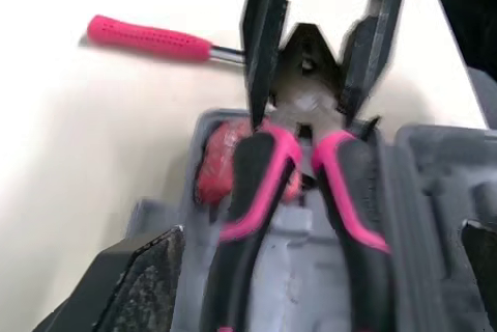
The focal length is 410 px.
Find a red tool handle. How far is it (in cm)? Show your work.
Location: (163, 43)
Edge pixels: (88, 27), (209, 53)
Apparent size = √((209 - 88)² + (53 - 27)²) = 124 px
Physical size ≈ 9.8 cm
Depth = focal length · physical size / apparent size = 410 · 9.8 / 124 = 32.4 cm
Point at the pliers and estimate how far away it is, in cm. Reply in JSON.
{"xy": [266, 159], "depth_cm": 12.7}
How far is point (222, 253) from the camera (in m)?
0.11
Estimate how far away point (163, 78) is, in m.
0.30
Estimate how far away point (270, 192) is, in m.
0.12
